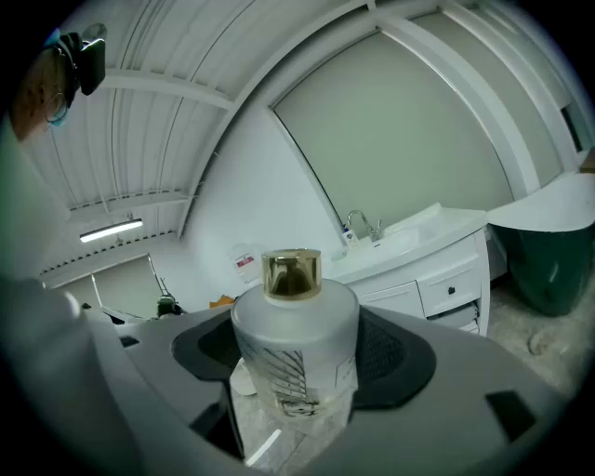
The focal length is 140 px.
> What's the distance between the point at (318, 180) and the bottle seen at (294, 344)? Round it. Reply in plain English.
About 1.4 metres.
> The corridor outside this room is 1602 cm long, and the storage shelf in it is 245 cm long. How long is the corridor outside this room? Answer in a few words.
1602 cm
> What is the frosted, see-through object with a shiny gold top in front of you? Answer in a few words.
A bottle
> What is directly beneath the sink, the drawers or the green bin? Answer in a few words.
The drawers
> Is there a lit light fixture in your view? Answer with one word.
Yes
